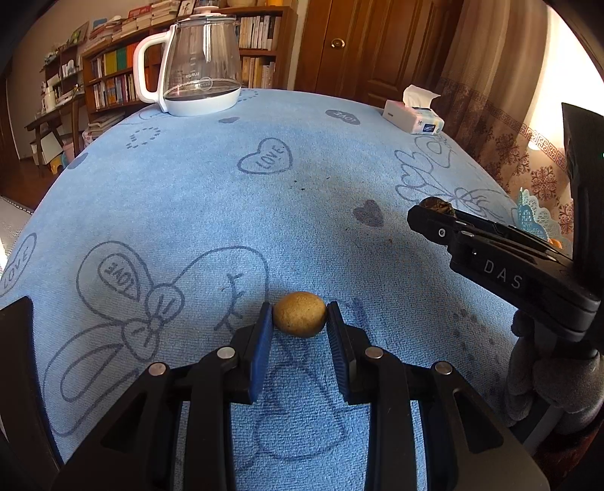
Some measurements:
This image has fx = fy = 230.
[request] What's the as-the-crow-flies distance from the spot at pixel (208, 119) to the spot at pixel (440, 223) in inches? Tell me briefly.
[reply] Roughly 13.2 inches.
[request] What's the as-the-crow-flies distance from the spot at pixel (429, 79) to the spot at pixel (372, 148) in inches? Tell me briefly.
[reply] Roughly 49.1 inches.
[request] What's the as-the-crow-flies distance from the spot at pixel (420, 159) to the spot at pixel (332, 228) in inches? Tell me briefly.
[reply] Roughly 9.7 inches.
[request] The spot at pixel (429, 79) or the spot at pixel (411, 105), farther from camera? Tell me briefly.
[reply] That would be the spot at pixel (429, 79).
[request] the depth at the spot at pixel (332, 228) in inches? Tell me briefly.
[reply] Roughly 7.3 inches.
[request] Camera distance of the spot at pixel (440, 223) in inches? Tell me briefly.
[reply] The spot at pixel (440, 223) sits about 5.4 inches away.
